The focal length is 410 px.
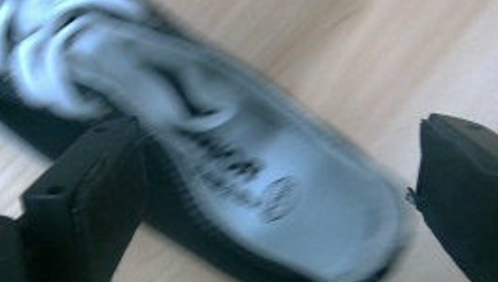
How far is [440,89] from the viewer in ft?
0.594

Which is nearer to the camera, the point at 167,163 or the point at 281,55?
the point at 167,163

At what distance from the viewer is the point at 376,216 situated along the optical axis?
6.59 inches

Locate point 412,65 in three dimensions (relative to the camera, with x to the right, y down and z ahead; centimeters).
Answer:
(7.3, -3.4, 18.4)

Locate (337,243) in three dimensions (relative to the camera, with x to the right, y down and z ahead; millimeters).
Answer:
(37, 42, 167)

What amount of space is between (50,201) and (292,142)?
0.358 feet

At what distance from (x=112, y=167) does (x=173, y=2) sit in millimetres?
135

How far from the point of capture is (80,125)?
158mm

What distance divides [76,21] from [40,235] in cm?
9.9

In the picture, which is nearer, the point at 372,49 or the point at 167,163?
the point at 167,163

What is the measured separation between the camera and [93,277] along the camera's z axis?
0.249 feet

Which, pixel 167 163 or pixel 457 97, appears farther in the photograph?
pixel 457 97

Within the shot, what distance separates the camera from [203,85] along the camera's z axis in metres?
0.155

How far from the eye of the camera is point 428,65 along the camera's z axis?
18.3cm

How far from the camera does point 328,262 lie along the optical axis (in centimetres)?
16.7

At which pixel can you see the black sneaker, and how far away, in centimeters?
[167, 129], 15.6 centimeters

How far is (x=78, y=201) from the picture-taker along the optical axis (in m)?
0.073

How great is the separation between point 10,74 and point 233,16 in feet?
0.322
